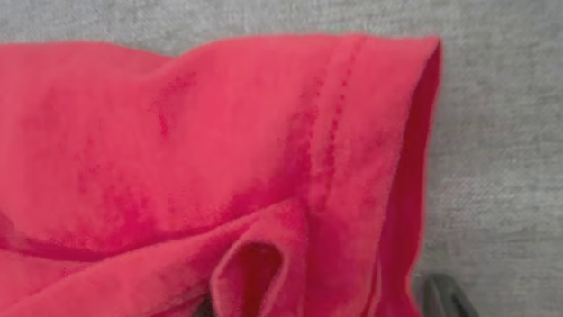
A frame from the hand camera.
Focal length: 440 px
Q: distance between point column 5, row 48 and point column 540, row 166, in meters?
About 0.132 m.
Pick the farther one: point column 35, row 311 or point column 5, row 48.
Point column 5, row 48.
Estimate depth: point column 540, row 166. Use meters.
About 0.084 m.
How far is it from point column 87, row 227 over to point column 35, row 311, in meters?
About 0.022 m.
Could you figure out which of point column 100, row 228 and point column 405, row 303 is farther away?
Point column 100, row 228.
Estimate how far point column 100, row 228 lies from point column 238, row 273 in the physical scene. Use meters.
About 0.038 m.
